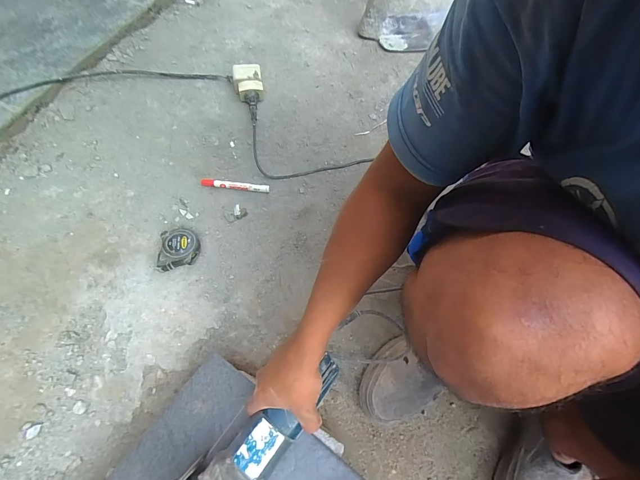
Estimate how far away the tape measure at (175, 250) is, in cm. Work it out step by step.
Edges: (158, 251), (200, 251)
Actual size parallel to the image plane ≈ 8.1 cm
Size in pixels = 200 − 158 = 42 px
Focal length ≈ 310 px
Distance = focal length × actual size / size in pixels = 310 × 8.1 / 42 = 59.8 cm
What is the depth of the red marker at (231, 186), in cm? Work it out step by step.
Edges: (201, 181), (269, 189)
Actual size parallel to the image plane ≈ 15.3 cm
Size in pixels = √((269 − 201)² + (189 − 181)²) = 68 px
Distance = focal length × actual size / size in pixels = 310 × 15.3 / 68 = 69.8 cm
